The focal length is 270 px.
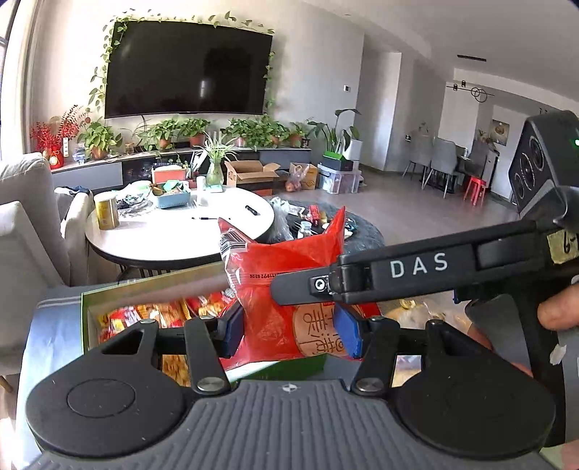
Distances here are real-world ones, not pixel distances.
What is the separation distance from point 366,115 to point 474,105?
2.535 m

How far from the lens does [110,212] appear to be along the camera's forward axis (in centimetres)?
76.5

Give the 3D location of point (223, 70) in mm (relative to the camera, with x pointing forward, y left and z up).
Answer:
(2135, 620, 1623)

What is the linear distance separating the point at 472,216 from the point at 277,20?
340.9 cm

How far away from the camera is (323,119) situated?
308.1 centimetres

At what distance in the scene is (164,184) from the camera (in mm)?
1072

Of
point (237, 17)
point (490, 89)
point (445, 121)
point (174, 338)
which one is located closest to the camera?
point (174, 338)

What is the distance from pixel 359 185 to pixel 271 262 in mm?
3390

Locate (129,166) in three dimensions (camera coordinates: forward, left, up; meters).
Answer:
(1.910, 1.328, 0.637)

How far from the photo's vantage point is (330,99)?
3012 mm

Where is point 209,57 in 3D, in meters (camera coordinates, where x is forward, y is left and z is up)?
(1.985, 0.736, 1.701)

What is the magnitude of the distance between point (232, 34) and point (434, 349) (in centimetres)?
283.7

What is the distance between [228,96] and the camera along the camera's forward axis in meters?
2.306

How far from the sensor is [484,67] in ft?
10.333

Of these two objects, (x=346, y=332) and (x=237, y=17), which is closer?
(x=346, y=332)

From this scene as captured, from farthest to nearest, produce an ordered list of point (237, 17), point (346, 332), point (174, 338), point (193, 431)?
point (237, 17)
point (346, 332)
point (174, 338)
point (193, 431)

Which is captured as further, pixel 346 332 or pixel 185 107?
pixel 185 107

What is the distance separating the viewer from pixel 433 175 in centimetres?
408.0

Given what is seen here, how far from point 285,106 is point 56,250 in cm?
276.7

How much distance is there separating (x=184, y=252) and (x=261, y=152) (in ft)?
6.794

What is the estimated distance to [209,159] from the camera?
1.221 m

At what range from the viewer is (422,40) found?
10.039 feet

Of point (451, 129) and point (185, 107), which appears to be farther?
point (451, 129)
